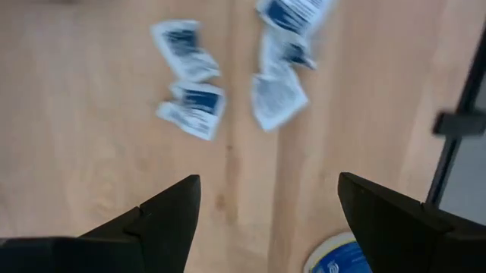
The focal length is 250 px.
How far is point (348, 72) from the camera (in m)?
0.208
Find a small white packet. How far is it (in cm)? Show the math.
Position in the image: (194, 67)
Edges: (172, 21), (198, 81)
Span in the image = √((198 - 172)² + (81 - 21)²) = 65 px
Real span ≈ 4.6 cm
Depth = focal length × real span / span in the image = 250 × 4.6 / 65 = 17.7 cm
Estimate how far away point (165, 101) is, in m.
0.194
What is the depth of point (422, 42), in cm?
20.9
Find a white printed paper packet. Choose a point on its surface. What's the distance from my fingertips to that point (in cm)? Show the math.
Where the fingertips would meet: at (267, 181), depth ≈ 11.0 cm
White printed paper packet: at (279, 97), depth ≈ 20.5 cm
Ahead = object depth - fingertip depth = 20.5 - 11.0 = 9.5 cm
Right of the fingertips ≈ 1.8 cm
Down from the fingertips ≈ -5.4 cm
Straight-line distance = √(ahead² + right² + down²) = √(9.5² + 1.8² + (-5.4)²) = 11.1 cm
